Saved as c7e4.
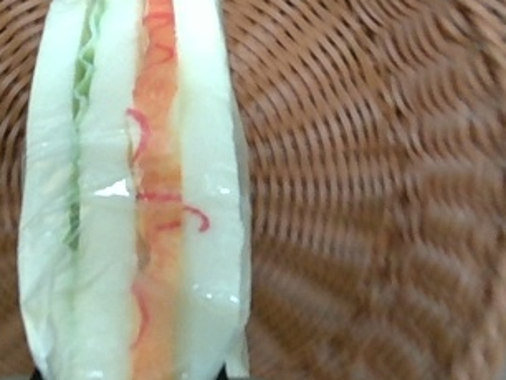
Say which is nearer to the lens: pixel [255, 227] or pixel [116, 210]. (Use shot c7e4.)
pixel [116, 210]
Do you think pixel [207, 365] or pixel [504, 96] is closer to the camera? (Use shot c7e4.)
pixel [207, 365]
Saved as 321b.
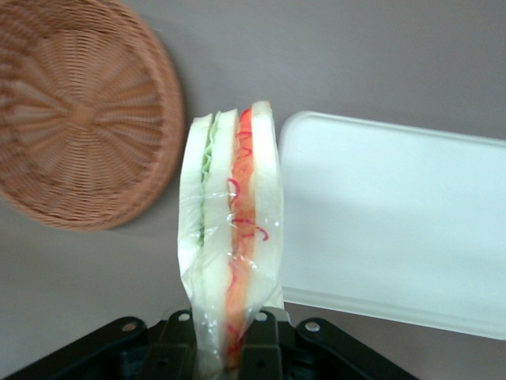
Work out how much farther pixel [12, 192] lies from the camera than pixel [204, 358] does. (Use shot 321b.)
29.9 centimeters
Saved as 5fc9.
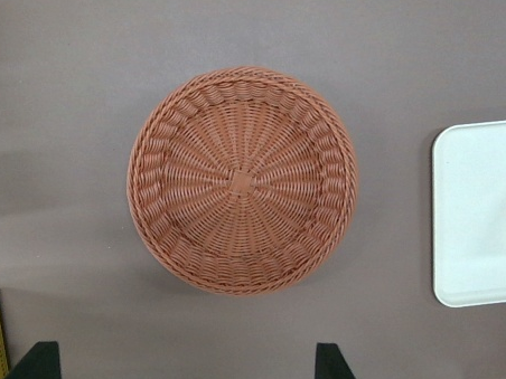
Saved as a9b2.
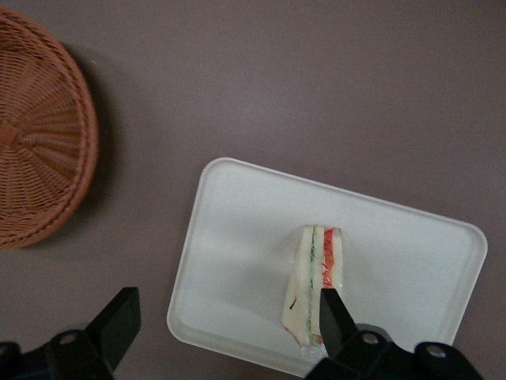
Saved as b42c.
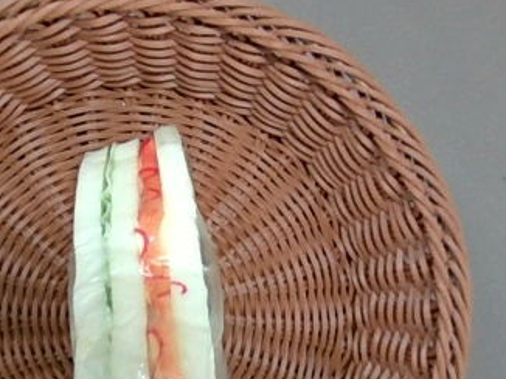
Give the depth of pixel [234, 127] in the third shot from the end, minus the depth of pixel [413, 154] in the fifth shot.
31.9 centimeters
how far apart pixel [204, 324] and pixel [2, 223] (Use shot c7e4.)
15.6 centimeters
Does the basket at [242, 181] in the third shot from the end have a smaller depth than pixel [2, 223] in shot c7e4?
no
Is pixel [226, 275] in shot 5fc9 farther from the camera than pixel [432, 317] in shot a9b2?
yes
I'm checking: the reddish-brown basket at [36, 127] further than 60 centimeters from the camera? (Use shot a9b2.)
no
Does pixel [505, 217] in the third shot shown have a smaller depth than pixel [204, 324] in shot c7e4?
no
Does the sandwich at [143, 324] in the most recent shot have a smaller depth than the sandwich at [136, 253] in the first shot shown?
no
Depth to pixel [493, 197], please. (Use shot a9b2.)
38.3 centimeters
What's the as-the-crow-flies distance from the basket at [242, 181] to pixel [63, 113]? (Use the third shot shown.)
26.0 centimeters
